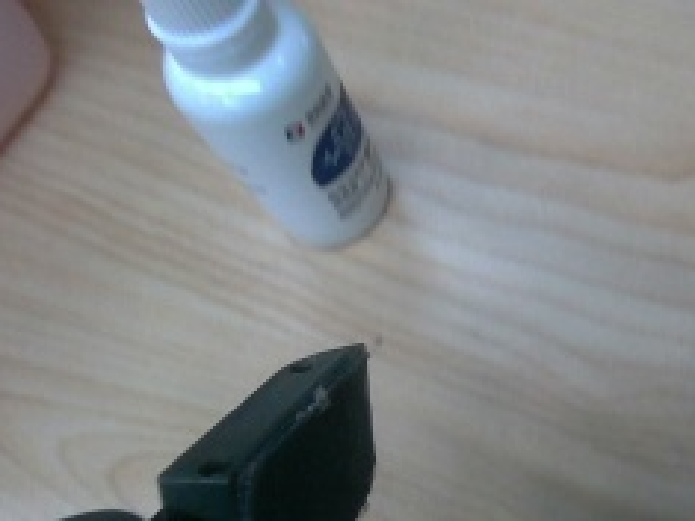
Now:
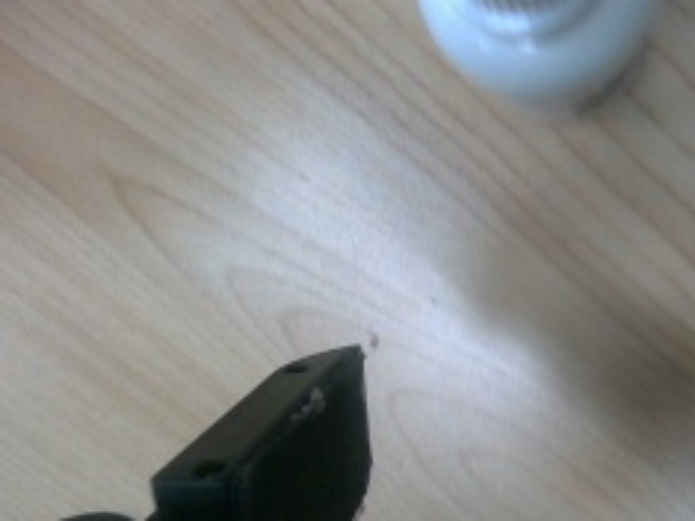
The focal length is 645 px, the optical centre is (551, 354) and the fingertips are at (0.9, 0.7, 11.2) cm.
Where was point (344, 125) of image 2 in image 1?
[173, 298]
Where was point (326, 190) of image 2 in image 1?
[157, 349]
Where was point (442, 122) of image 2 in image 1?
[250, 272]
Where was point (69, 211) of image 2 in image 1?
out of view
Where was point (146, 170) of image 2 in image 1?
out of view
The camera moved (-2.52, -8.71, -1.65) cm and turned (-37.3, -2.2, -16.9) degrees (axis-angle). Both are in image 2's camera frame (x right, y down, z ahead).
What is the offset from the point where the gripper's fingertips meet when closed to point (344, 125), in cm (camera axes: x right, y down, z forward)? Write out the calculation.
Match in image 1: (173, 298)
Lens distortion: small
Corrected for the turn = (173, 298) rotated by (37.3, 2.2, 16.9) degrees = (177, -392)
Parallax in y = -392 - 125 = -517 px
Pixels from centre = -392 - 354 = -746 px
Depth = (focal length × move down - pixels from centre × move ahead) / parallax = (645 × (-8.71) - (-746) × (-1.65)) / (-517) = (-5617.95 - 1230.9) / (-517) = -6848.85 / (-517) = 13.2 cm
Right of the camera = (x - centre x) × depth / focal length = (344 - 551) × 13.2 / 645 = -4.2 cm
Down from the camera = (y - centre y) × depth / focal length = (125 - 354) × 13.2 / 645 = -4.7 cm
From the fingertips = (right, down, depth) - fingertips = (-4.2, -4.7, 13.2) - (0.9, 0.7, 11.2) = (-5.1, -5.4, 2.0) cm
Between the fingers? no
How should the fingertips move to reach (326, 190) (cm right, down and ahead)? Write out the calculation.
Match in image 1: (157, 349)
Lens distortion: small
Corrected for the turn = (157, 349) rotated by (37.3, 2.2, 16.9) degrees = (163, -302)
Parallax in y = -302 - 190 = -492 px
Pixels from centre = -302 - 354 = -656 px
Depth = (focal length × move down - pixels from centre × move ahead) / parallax = (645 × (-8.71) - (-656) × (-1.65)) / (-492) = (-5617.95 - 1082.4) / (-492) = -6700.35 / (-492) = 13.6 cm
Right of the camera = (x - centre x) × depth / focal length = (326 - 551) × 13.6 / 645 = -4.7 cm
Down from the camera = (y - centre y) × depth / focal length = (190 - 354) × 13.6 / 645 = -3.5 cm
From the fingertips = (right, down, depth) - fingertips = (-4.7, -3.5, 13.6) - (0.9, 0.7, 11.2) = (-5.6, -4.2, 2.4) cm
Between the fingers? no
